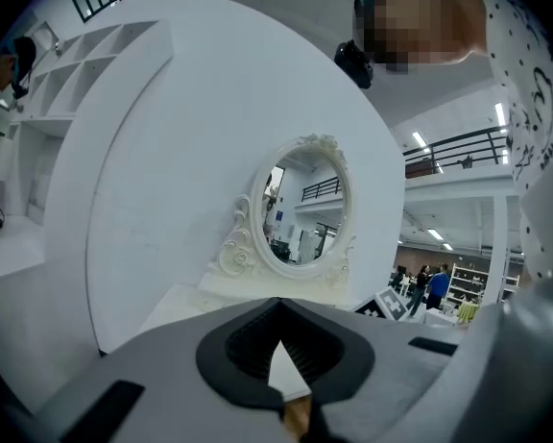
the surface at (324,237)-the surface at (189,166) closer to camera - the surface at (189,166)
the surface at (324,263) depth estimate - 67.3 centimeters
sensor-to-surface at (320,275) distance - 66.2 centimeters
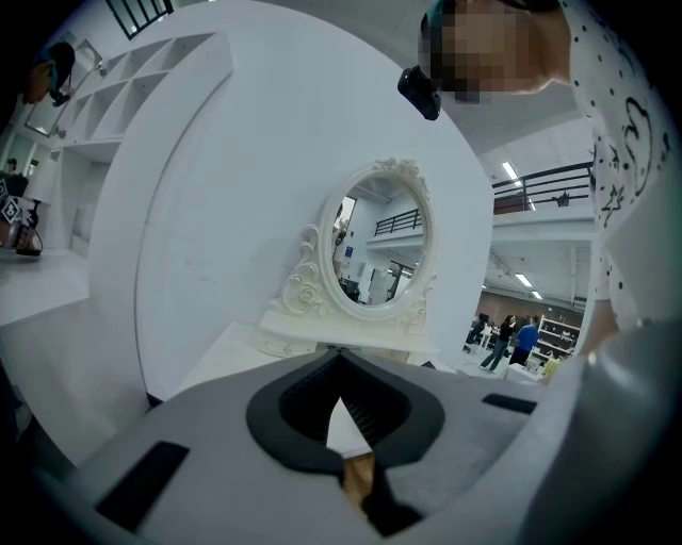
the surface at (445,174)-the surface at (320,138) closer to camera - the surface at (320,138)
the surface at (348,236) depth estimate - 61.7 centimeters
sensor-to-surface at (257,142) distance - 48.4 centimeters
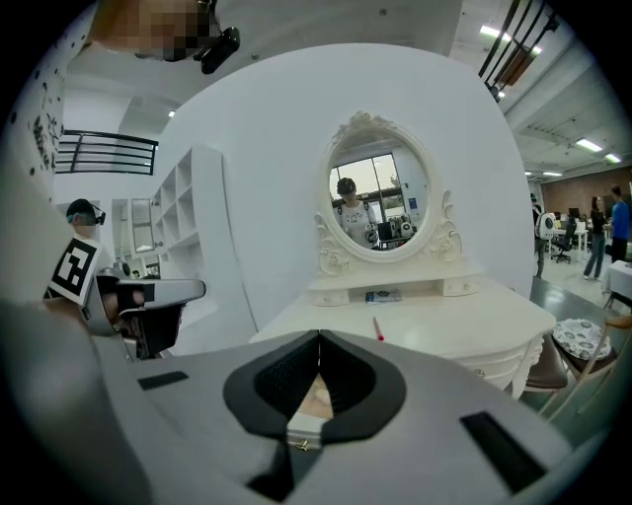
the surface at (355,143)-the surface at (237,320) closer to camera - the surface at (355,143)
the surface at (219,299) depth estimate - 85.0 centimeters
sensor-to-surface at (401,298) distance - 55.3 centimeters
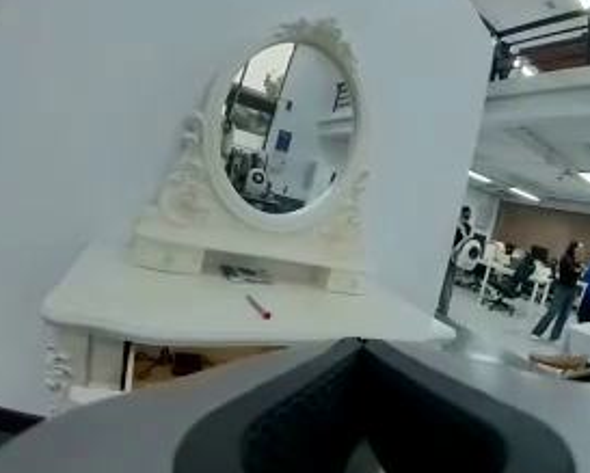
the surface at (515,314)-the surface at (459,137) closer to camera - the surface at (459,137)
the surface at (342,268) depth estimate - 103.5 centimeters
sensor-to-surface at (355,14) distance - 99.4 centimeters
